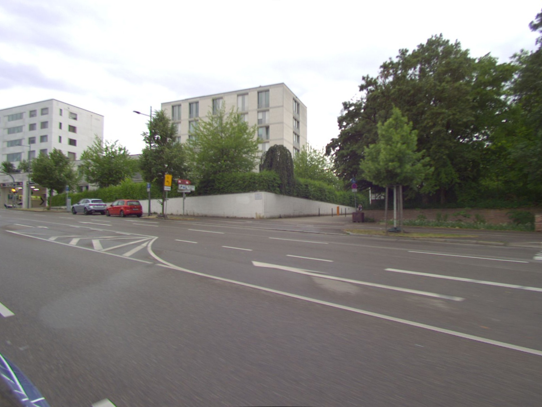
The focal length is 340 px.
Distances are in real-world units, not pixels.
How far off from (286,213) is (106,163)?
30.0 m

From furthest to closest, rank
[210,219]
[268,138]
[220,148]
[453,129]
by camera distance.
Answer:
[268,138]
[220,148]
[210,219]
[453,129]

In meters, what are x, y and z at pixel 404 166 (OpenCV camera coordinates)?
(6.05, -1.61, 15.20)

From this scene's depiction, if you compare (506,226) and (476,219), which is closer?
(506,226)

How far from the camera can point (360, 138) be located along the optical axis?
28944 mm

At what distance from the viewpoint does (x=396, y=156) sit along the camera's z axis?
14.9 meters

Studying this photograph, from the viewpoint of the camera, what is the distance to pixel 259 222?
27.2 m

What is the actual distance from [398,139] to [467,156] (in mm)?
10727

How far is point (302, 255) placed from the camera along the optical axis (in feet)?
33.4

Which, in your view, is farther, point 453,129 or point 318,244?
point 453,129

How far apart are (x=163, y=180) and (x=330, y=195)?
26.1 m

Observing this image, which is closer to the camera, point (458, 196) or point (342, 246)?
point (342, 246)

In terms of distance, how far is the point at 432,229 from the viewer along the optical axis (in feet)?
65.7

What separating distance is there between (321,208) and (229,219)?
15.6 m

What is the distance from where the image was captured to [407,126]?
51.1 feet

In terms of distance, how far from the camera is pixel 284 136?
238 ft

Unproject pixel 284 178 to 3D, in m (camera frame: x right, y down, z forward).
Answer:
(1.30, -2.29, 32.26)

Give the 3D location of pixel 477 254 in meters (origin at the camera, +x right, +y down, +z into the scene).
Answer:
(6.26, 1.51, 10.14)

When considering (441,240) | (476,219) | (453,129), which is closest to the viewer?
(441,240)

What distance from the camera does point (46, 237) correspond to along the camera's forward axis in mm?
15216

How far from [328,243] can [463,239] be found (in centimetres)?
548

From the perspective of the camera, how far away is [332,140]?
29.3 meters

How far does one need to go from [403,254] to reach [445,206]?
55.9ft
